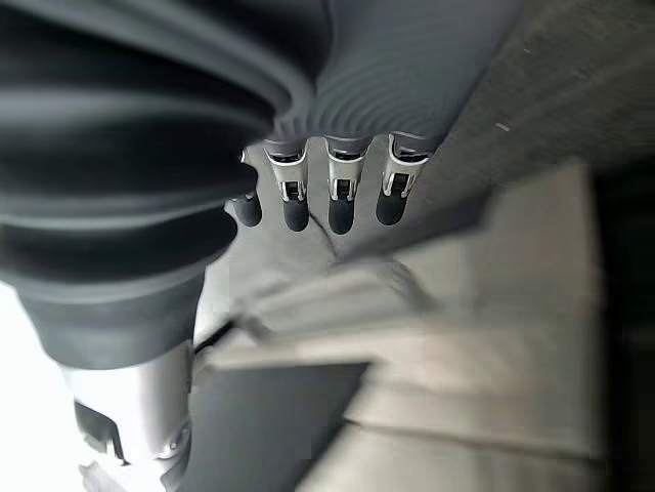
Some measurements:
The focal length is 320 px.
In terms of distance to the camera, between the spot at (592, 54) and the spot at (259, 139) the larger belongs to the spot at (592, 54).
Of the spot at (166, 319) and the spot at (173, 419), the shallower in depth is the spot at (166, 319).
The image puts the spot at (132, 349) at a depth of 8.3 centimetres.
The spot at (352, 31) has a depth from the camera of 6.0 centimetres.
The spot at (252, 175) has a depth from the camera of 7.5 centimetres.
Going straight from the spot at (352, 31) to the spot at (592, 54) covers 59.0 centimetres.
